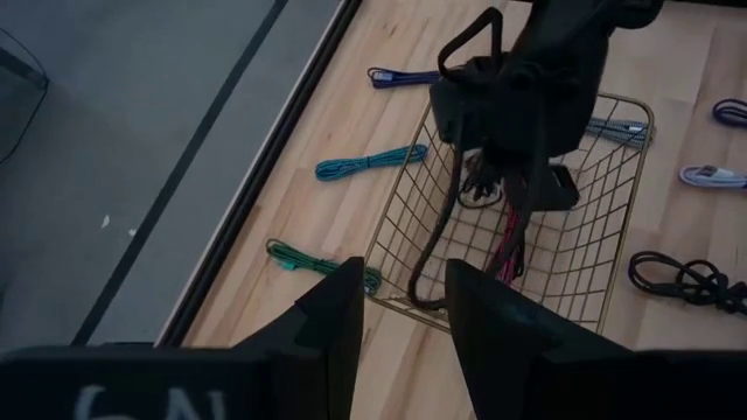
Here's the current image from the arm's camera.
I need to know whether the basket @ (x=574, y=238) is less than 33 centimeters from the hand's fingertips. No.
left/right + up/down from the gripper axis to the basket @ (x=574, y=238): 23.3 centimeters to the right / 13.2 centimeters down.
